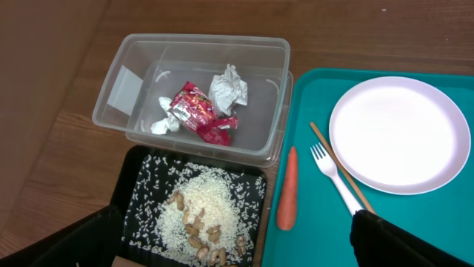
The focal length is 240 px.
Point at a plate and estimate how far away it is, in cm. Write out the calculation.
Position in the image: (401, 134)
Edges: (399, 77), (399, 193)
Span in pixels = 193 - 77 = 116 px
True span ≈ 18.3 cm
Depth = focal length × true span / span in pixels = 240 × 18.3 / 116 = 37.9 cm
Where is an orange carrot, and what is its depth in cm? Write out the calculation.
Position in the image: (289, 196)
Edges: (286, 230), (289, 151)
Span in pixels = √((289 - 286)² + (230 - 151)²) = 79 px
True span ≈ 12.1 cm
Depth = focal length × true span / span in pixels = 240 × 12.1 / 79 = 36.8 cm
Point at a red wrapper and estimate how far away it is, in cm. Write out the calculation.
Position in the image: (191, 108)
Edges: (176, 94), (230, 137)
Span in pixels = √((230 - 176)² + (137 - 94)²) = 69 px
True span ≈ 12.2 cm
Depth = focal length × true span / span in pixels = 240 × 12.2 / 69 = 42.4 cm
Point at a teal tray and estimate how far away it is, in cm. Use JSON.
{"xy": [433, 214], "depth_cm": 33.2}
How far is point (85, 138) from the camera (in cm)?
53.2
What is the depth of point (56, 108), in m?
0.579
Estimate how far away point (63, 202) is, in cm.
49.4
